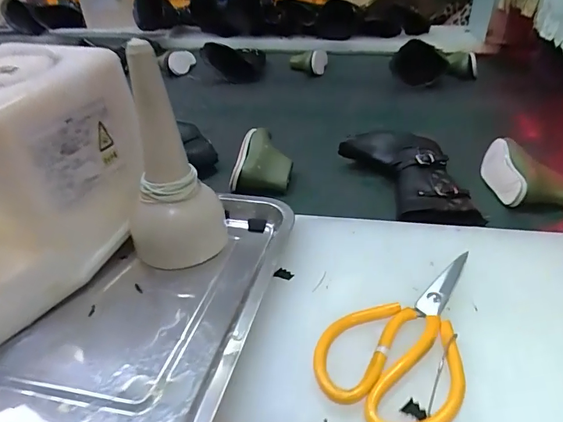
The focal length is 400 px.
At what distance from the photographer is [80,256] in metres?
0.351

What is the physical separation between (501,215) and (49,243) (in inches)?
19.97

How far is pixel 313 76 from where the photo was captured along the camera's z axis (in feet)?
3.285

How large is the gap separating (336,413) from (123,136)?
0.304 metres

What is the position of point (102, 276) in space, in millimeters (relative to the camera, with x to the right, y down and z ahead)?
(-162, 60, 382)

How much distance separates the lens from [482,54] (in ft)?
3.476

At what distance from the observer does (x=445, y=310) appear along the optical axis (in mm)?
330

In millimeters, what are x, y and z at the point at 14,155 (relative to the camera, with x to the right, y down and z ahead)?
(-192, -40, 309)

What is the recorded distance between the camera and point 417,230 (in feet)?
1.377

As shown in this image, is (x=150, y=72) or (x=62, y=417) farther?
(x=150, y=72)

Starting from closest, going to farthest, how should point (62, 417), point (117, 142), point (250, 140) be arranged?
point (62, 417), point (117, 142), point (250, 140)

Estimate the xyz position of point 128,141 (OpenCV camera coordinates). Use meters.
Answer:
(-0.146, -0.067, 0.402)

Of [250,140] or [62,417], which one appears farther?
[250,140]

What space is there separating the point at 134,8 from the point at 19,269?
1042mm

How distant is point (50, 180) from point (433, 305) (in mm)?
321

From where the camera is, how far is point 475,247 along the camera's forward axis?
386 mm

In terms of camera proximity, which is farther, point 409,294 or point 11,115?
point 409,294

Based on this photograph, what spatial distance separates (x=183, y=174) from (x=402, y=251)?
0.221 metres

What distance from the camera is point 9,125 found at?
0.301 metres

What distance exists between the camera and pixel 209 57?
925 mm

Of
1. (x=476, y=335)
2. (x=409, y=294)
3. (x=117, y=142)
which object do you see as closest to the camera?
(x=476, y=335)

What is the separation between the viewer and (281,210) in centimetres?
43.3

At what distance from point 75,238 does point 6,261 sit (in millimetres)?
52
